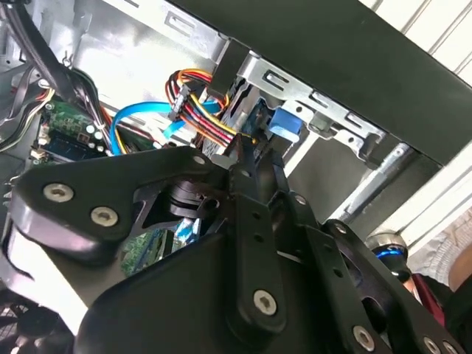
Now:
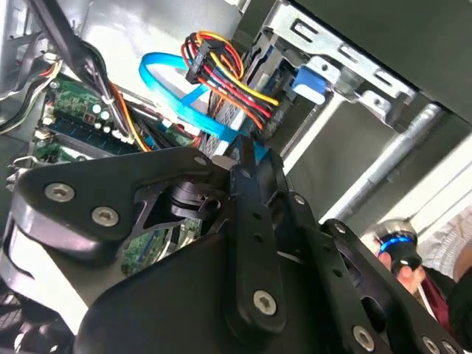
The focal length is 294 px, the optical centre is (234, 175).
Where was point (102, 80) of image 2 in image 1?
[93, 107]
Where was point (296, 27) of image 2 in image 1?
[268, 77]
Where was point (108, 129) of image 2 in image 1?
[101, 148]
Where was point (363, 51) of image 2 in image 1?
[332, 98]
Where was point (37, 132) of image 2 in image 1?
[33, 151]
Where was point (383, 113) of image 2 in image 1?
[356, 148]
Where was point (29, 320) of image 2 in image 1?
[24, 333]
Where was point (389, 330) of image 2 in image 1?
on the gripper
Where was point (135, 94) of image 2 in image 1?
hidden
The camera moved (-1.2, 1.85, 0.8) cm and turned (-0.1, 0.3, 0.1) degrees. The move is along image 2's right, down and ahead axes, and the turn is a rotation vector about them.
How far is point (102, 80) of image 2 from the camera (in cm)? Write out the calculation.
Match in image 1: (93, 107)
Lens distortion: small
With the camera's turn undone = (93, 107) rotated by (0.1, -0.3, -0.1) degrees = (91, 107)
Parallax in y = 107 - 80 = 27 px
Pixels from centre = 107 - 175 = -68 px
Depth = (focal length · move down - pixels from centre · move ahead) / parallax = (294 · 1.85 - (-68) · 0.8) / 27 = (543.9 - (-54.4)) / 27 = 598.3 / 27 = 22.2 cm
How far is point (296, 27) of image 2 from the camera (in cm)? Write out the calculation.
Match in image 1: (268, 77)
Lens distortion: small
With the camera's turn undone = (268, 77) rotated by (0.1, -0.3, -0.1) degrees = (266, 76)
Parallax in y = 76 - 27 = 49 px
Pixels from centre = 76 - 175 = -99 px
Depth = (focal length · move down - pixels from centre · move ahead) / parallax = (294 · 1.85 - (-99) · 0.8) / 49 = (543.9 - (-79.2)) / 49 = 623.1 / 49 = 12.7 cm
